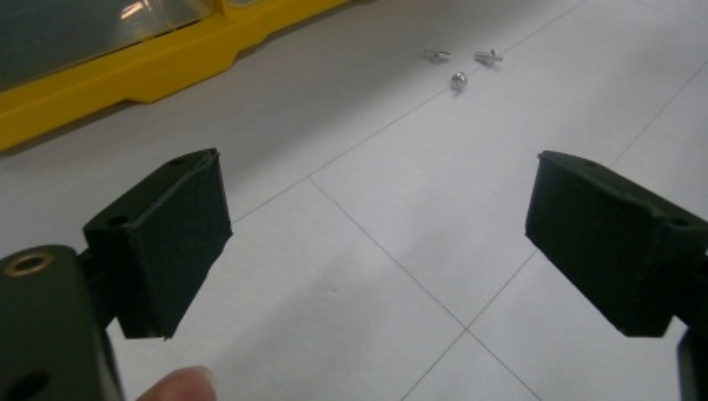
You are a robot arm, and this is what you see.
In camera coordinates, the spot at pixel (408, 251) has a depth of 147 mm.
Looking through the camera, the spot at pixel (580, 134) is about 194 mm away.
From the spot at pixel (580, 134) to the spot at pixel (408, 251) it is 125 mm.
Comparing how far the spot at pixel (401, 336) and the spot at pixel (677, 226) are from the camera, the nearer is the spot at pixel (677, 226).
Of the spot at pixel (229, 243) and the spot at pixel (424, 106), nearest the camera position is the spot at pixel (229, 243).
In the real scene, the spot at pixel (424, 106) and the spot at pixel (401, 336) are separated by 126 mm, point to point.
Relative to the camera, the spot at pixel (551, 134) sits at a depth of 193 mm.
